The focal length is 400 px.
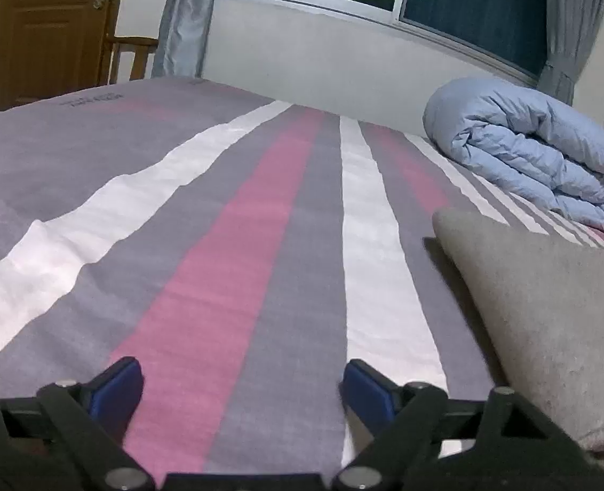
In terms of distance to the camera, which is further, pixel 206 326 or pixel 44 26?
pixel 44 26

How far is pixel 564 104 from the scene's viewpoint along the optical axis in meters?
0.789

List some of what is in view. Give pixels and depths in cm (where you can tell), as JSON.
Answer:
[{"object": "rolled light-blue duvet", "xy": [525, 148], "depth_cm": 81.6}, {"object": "grey pants", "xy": [563, 325]}]

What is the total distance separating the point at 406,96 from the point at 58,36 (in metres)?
1.587

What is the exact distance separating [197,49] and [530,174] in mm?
1287

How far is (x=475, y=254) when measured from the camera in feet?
0.823

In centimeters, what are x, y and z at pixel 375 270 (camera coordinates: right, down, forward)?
(5.0, 1.6, 26.9)

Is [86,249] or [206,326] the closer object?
[206,326]

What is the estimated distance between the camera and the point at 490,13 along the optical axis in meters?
1.465

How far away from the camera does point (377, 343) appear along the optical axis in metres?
0.195

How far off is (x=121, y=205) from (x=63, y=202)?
0.145 feet

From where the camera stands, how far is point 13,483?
0.043m

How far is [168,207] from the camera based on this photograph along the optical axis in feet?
0.918

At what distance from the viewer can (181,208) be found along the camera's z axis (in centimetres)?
28.3

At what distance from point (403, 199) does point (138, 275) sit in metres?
0.339

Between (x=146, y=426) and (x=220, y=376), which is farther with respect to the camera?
(x=220, y=376)

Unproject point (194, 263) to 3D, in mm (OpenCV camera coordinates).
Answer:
(-60, 10, 218)

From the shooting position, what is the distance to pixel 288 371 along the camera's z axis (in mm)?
161
